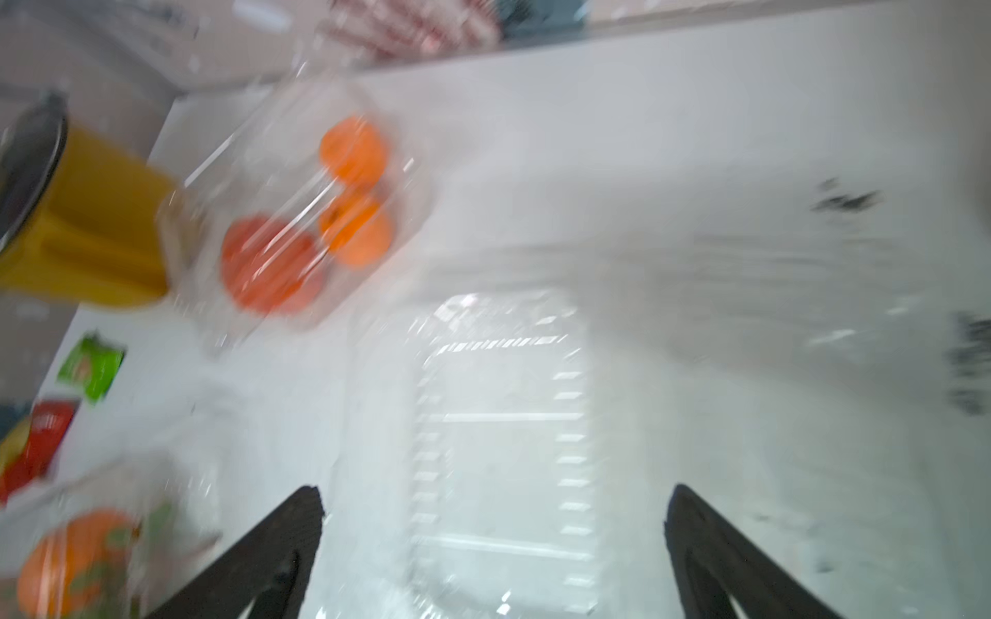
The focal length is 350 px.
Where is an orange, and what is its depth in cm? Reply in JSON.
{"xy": [352, 145], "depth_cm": 30.5}
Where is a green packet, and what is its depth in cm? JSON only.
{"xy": [91, 366], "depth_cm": 39.3}
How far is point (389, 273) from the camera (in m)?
0.305
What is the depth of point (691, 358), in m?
0.211
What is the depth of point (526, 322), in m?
0.252
